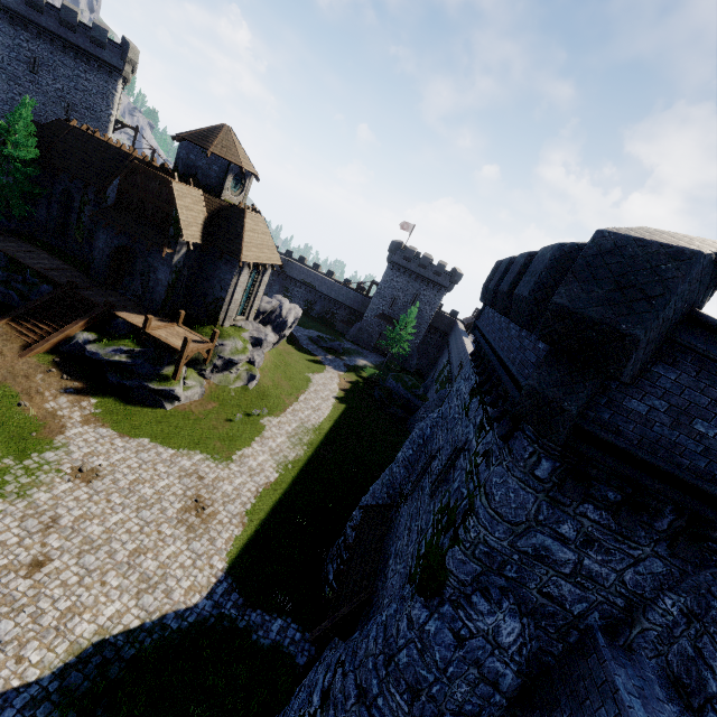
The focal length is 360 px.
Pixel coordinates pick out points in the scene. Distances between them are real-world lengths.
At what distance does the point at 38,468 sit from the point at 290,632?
1329 centimetres

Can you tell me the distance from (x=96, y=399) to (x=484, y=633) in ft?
75.1

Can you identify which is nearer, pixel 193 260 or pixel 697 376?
pixel 697 376

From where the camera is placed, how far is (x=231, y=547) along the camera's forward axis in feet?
55.4

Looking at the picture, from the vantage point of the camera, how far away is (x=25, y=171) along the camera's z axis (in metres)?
26.3

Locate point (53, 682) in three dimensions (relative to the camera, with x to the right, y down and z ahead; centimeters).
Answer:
(-906, 963, 1064)

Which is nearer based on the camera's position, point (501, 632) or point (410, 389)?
point (501, 632)

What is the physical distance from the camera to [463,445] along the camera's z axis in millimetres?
9930

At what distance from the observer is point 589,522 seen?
6352 mm

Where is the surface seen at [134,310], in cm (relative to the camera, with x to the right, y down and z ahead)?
(-1554, -331, 2492)

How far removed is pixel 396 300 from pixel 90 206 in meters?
39.4

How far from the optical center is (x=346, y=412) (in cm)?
3475

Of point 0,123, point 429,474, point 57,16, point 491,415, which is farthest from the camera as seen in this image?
point 57,16

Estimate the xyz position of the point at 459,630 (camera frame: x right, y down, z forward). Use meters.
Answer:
(1.96, 5.25, 6.92)

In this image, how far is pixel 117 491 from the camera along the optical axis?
55.1 ft

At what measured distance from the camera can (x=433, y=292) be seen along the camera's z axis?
55312 millimetres

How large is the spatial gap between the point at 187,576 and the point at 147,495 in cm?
458

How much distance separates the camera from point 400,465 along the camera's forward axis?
16.2 meters

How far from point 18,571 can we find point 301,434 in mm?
17209

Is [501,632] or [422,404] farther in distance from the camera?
[422,404]

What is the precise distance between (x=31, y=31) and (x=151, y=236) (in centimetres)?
3291

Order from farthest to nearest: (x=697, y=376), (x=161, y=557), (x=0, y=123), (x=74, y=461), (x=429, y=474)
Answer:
(x=0, y=123) → (x=74, y=461) → (x=161, y=557) → (x=429, y=474) → (x=697, y=376)

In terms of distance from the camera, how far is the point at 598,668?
621 centimetres
